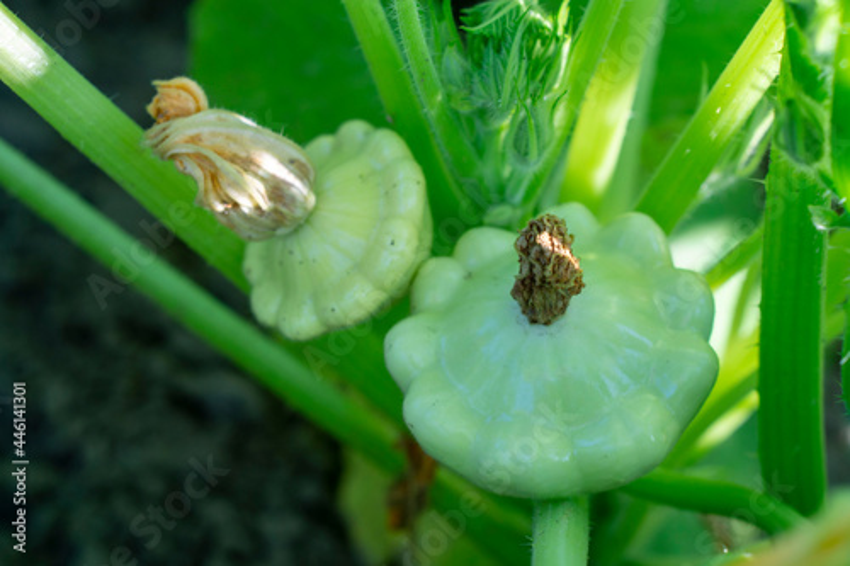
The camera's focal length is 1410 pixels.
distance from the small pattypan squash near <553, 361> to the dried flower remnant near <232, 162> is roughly 95 millimetres
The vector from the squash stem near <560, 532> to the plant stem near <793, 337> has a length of 82 millimetres.
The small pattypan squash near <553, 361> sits 348 millimetres from the camera.
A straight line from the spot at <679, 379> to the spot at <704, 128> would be 74 millimetres long.
